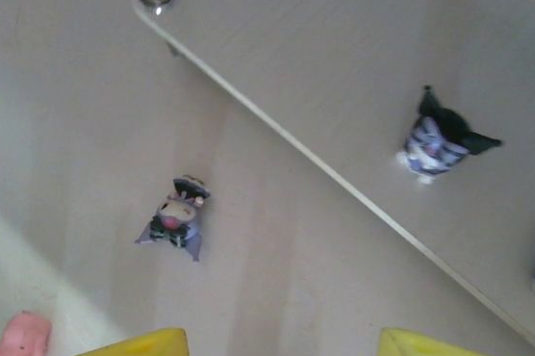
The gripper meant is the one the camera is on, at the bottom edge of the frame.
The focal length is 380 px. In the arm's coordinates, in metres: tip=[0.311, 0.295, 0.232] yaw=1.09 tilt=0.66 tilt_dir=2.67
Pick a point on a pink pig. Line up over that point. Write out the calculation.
Pink pig: pixel (22, 347)
Going straight down, the gripper lands at: (282, 306)
Gap right in the picture ≈ -0.197 m
Gap up in the picture ≈ -0.033 m
Picture right, in the arm's axes = (cos(yaw), sin(yaw)) = (cos(1.09), sin(1.09)) = (0.462, 0.887)
Picture up, in the arm's axes = (-sin(yaw), cos(yaw)) = (-0.887, 0.462)
Move = gap right * picture right + gap up * picture up = -0.197 * (0.462, 0.887) + (-0.033) * (-0.887, 0.462) = (-0.062, -0.190) m
Target = tip + move = (0.311, 0.295) + (-0.062, -0.190) = (0.249, 0.105) m
Length of the move = sqrt((-0.062)^2 + (-0.190)^2) = 0.200 m
Lined up already (within 0.02 m)? 0.200 >= 0.02, so no
